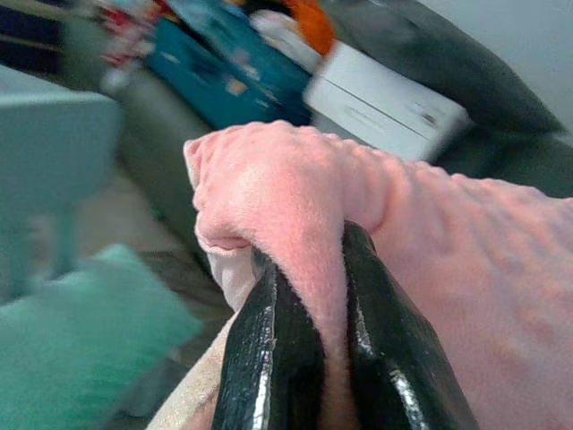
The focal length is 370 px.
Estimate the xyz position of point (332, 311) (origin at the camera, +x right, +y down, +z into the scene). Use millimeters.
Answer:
(7, 16, 62)

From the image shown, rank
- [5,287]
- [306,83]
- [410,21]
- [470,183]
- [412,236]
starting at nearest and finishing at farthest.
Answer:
1. [412,236]
2. [470,183]
3. [5,287]
4. [410,21]
5. [306,83]

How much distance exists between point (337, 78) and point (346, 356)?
0.94m

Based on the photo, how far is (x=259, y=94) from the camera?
0.92 metres

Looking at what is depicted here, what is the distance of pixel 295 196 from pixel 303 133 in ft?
0.20

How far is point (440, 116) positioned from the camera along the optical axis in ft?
2.75

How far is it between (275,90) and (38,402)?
29.88 inches

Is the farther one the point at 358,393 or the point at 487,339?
the point at 487,339

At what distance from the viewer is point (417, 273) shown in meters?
0.11

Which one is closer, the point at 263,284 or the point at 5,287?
the point at 263,284

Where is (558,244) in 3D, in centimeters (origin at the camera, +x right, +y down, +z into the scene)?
(10.4, 1.2, 14.2)

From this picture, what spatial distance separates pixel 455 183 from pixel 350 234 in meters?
0.10

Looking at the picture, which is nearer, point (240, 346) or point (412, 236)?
point (240, 346)

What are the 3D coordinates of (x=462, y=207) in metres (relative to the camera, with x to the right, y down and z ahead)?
(0.066, -0.002, 0.139)

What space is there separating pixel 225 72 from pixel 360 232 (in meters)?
0.99

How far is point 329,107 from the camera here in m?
0.92

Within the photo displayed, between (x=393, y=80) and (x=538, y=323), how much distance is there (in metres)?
0.87

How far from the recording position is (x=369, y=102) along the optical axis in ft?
2.92

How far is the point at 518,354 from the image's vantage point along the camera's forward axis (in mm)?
94

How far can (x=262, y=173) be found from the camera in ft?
0.27

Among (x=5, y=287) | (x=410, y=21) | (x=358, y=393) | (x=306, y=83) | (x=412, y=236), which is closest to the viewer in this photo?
(x=358, y=393)

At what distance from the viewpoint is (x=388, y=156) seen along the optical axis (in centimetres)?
14.1

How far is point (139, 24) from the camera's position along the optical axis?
1177 millimetres
